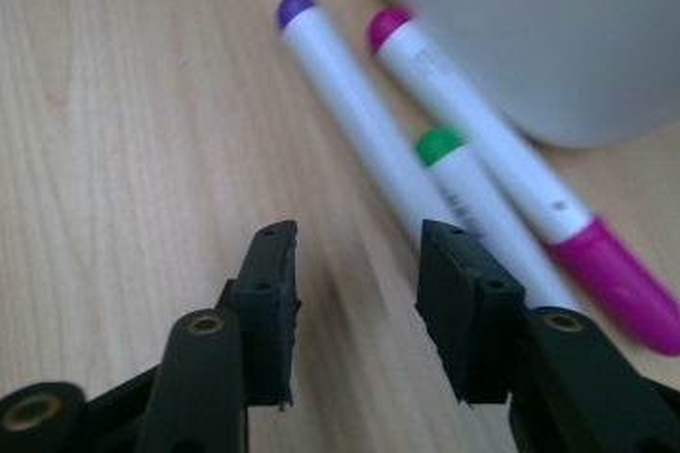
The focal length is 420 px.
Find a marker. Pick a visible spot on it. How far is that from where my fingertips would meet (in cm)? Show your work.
Where the fingertips would meet: pixel (355, 256), depth ~ 11.2 cm
Marker: pixel (585, 248), depth ~ 11.7 cm
Ahead = object depth - fingertip depth = 11.7 - 11.2 = 0.5 cm
Right of the fingertips ~ 6.6 cm
Down from the fingertips ~ -0.2 cm
Total distance = sqrt(ahead**2 + right**2 + down**2) = sqrt(0.5**2 + 6.6**2 + (-0.2)**2) = 6.6 cm
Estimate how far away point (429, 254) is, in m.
0.091
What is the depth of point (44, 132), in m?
0.121
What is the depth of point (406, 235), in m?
0.125
